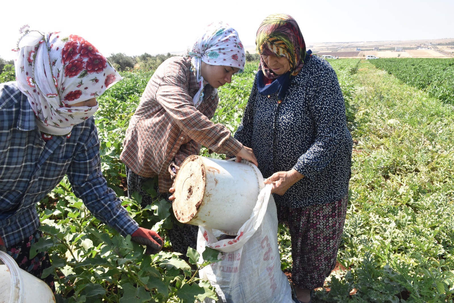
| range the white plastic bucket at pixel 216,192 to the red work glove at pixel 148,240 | 0.33 m. |
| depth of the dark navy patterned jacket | 1.68 m. |
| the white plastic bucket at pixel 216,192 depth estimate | 1.54 m. |
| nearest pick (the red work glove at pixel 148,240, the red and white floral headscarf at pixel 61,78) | The red and white floral headscarf. |
